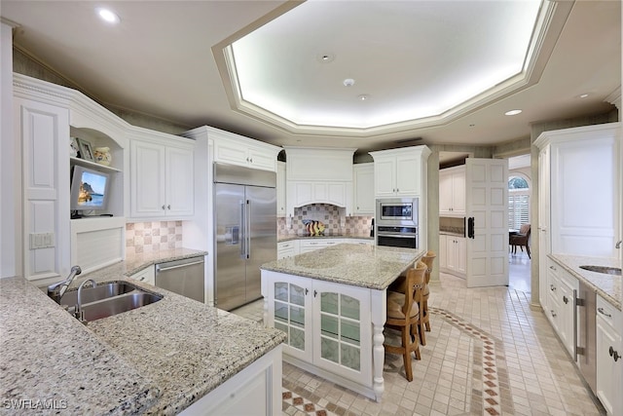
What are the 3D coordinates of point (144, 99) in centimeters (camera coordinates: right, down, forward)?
(-175, -113, 281)

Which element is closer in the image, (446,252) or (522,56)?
(522,56)

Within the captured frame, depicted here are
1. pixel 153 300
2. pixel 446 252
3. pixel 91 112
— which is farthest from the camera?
pixel 446 252

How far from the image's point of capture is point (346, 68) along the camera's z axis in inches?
100

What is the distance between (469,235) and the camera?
184 inches

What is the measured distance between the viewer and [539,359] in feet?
7.89

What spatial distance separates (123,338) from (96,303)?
32.1 inches

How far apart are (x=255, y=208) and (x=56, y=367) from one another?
3.18 meters

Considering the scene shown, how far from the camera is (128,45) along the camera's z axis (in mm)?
1839

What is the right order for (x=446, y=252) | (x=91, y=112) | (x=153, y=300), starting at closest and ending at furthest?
1. (x=153, y=300)
2. (x=91, y=112)
3. (x=446, y=252)

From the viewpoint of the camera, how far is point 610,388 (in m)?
1.62

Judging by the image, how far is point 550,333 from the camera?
2.88 m

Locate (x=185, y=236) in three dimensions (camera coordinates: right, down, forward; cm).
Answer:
(-167, 37, 355)

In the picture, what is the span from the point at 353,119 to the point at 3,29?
11.4 feet

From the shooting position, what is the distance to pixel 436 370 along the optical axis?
225 centimetres

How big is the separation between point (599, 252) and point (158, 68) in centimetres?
457

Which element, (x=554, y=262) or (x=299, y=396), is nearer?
(x=299, y=396)

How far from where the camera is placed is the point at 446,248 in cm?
569

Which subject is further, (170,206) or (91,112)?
(170,206)

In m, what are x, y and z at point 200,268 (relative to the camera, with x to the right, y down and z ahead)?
(-1.35, 0.73, 3.25)

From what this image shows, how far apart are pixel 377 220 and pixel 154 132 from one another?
3527 mm

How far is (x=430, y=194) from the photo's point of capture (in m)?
4.84

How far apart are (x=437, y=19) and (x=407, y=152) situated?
2.67 metres
